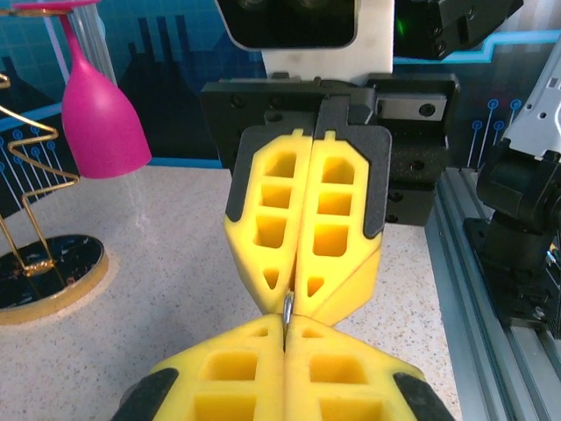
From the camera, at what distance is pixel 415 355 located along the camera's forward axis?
31.8 cm

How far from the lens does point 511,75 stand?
22.89 inches

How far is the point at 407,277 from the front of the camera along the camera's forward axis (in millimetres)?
412

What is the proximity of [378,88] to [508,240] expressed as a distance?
0.341m

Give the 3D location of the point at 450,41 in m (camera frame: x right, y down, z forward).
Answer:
(0.095, -0.094, 0.189)

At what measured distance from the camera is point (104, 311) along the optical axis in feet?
1.275

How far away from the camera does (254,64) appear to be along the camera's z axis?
2.245 feet

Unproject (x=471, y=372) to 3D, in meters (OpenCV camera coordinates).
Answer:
(0.173, 0.147, 0.306)

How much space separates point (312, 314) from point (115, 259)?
1.485ft

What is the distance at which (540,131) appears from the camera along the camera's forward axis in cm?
32.4

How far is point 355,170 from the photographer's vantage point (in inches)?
4.30

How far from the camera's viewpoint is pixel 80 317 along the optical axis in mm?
382

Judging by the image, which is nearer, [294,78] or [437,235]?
[294,78]

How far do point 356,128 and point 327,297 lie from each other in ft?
0.188

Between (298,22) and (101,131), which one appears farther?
(101,131)

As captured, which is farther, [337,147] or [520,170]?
[520,170]

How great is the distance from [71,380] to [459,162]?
2.312ft

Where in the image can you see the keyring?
(287, 305)
